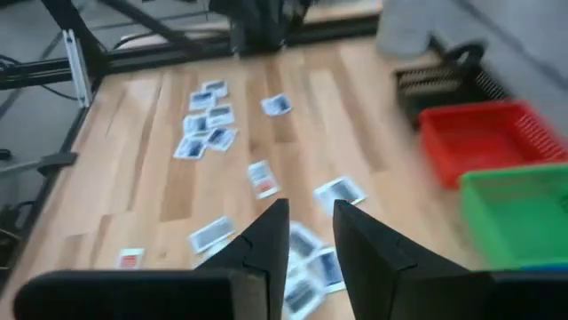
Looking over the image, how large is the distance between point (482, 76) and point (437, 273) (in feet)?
1.782

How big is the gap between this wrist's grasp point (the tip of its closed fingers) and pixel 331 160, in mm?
346

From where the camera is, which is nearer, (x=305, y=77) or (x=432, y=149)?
(x=432, y=149)

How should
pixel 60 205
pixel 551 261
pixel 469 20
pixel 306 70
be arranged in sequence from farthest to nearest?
pixel 469 20, pixel 306 70, pixel 60 205, pixel 551 261

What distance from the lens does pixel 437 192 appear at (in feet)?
1.311

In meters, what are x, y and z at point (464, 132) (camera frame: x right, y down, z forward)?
(0.279, -0.045, 0.445)

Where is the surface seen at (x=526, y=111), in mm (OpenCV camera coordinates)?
(344, -70, 406)

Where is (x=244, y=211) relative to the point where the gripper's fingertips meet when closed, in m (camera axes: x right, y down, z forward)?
(-0.067, 0.051, 0.296)

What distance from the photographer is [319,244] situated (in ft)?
1.200

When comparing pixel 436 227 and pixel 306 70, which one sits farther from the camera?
pixel 306 70

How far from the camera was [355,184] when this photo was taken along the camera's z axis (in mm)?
418

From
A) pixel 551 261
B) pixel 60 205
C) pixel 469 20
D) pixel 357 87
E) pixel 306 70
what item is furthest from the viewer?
pixel 469 20

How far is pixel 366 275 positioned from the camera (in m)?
0.075

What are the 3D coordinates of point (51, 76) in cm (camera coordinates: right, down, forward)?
(-52.1, -18.8, 64.0)

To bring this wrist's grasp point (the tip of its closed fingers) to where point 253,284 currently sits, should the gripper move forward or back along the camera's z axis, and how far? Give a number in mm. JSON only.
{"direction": "back", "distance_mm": 64}

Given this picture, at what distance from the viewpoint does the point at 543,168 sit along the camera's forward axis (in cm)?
34.4

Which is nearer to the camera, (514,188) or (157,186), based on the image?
(514,188)

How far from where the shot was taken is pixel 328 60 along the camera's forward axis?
24.37 inches

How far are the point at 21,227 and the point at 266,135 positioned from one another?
38.3 cm

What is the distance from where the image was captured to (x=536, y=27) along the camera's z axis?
7.032ft

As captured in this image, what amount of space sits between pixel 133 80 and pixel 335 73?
43.7cm

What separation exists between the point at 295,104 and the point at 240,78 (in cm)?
14.5

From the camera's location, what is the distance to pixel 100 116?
56.2cm

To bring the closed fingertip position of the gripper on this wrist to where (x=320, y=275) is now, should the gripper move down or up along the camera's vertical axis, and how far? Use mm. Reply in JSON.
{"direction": "down", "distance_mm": 116}

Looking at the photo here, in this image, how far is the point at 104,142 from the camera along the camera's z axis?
51.4cm

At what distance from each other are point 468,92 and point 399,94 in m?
0.138
